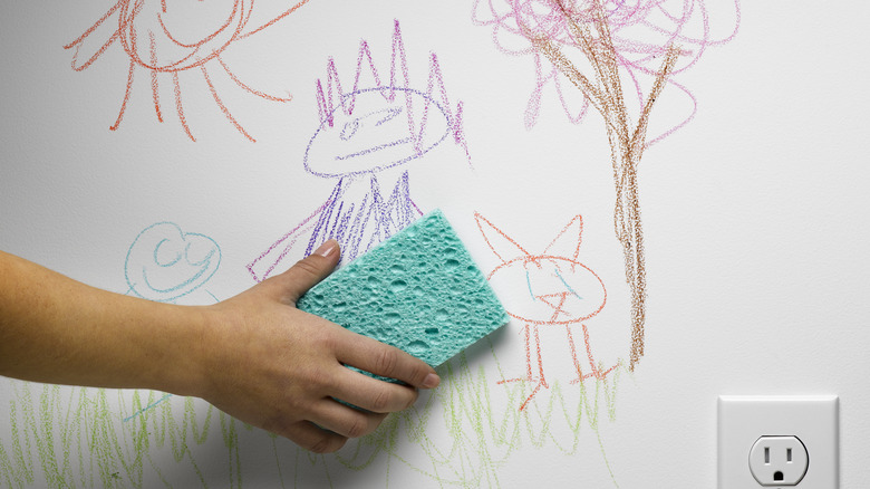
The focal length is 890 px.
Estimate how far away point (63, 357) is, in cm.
43.2
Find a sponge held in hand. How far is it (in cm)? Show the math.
Location: (413, 293)
Endpoints: (308, 290), (498, 299)
Span in pixels = sqrt((498 - 308)^2 + (299 - 290)^2) = 190 px
Physical span: about 10.9 cm
Depth = focal length * physical span / span in pixels = 890 * 10.9 / 190 = 51.1 cm
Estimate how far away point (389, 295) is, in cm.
51.3
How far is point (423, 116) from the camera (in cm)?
53.3
